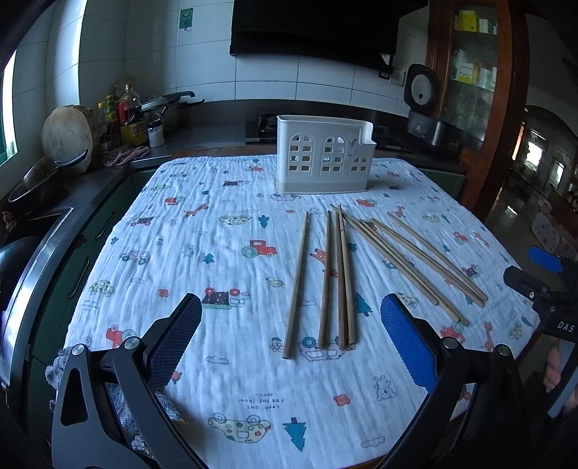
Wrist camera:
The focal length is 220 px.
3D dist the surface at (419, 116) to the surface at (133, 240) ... 129.3 centimeters
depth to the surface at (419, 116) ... 92.3 centimeters
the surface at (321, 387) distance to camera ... 16.3 centimeters
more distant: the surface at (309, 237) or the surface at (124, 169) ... the surface at (124, 169)
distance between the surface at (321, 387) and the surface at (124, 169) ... 81.9 centimeters
